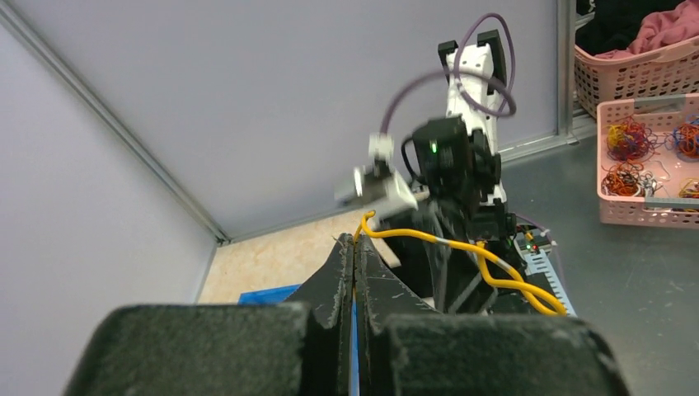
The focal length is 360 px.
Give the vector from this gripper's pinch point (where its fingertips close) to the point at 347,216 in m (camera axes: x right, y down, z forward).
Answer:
(-0.021, 0.030, 0.813)

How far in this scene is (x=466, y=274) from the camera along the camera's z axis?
0.310 m

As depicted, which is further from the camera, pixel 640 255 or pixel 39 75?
pixel 39 75

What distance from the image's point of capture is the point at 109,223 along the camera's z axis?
0.795 m

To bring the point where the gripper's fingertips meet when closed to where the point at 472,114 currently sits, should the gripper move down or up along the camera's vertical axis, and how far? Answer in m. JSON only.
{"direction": "up", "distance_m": 0.132}

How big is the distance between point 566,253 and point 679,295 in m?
0.164

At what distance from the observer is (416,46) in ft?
2.435

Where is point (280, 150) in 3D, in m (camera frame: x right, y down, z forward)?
(-0.193, -0.123, 0.922)

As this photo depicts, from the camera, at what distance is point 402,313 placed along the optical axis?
0.257ft

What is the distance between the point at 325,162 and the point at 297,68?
25.7cm

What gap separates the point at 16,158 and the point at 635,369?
1.089 m

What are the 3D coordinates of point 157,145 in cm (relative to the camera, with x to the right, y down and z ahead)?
(-51.2, -13.5, 91.3)

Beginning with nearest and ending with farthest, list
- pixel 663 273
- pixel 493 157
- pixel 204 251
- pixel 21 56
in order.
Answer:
pixel 493 157 < pixel 663 273 < pixel 21 56 < pixel 204 251

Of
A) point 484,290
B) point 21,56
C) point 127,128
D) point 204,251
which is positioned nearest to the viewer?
point 484,290

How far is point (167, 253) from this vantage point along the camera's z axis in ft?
3.046

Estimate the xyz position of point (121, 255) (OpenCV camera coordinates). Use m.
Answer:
(-0.531, 0.130, 0.801)

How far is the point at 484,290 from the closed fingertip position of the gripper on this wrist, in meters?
0.209

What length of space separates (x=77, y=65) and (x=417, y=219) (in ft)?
2.852

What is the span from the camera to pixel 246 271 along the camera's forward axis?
3.133ft

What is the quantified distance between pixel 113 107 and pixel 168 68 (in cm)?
19.2

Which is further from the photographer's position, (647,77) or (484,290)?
(647,77)

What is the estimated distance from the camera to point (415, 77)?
786 millimetres

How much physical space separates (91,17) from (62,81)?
168mm

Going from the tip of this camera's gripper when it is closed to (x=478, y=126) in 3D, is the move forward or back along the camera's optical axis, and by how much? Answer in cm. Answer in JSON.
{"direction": "forward", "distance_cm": 31.1}

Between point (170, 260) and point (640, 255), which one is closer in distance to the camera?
point (640, 255)

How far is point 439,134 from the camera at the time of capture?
0.358 meters

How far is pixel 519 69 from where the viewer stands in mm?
775
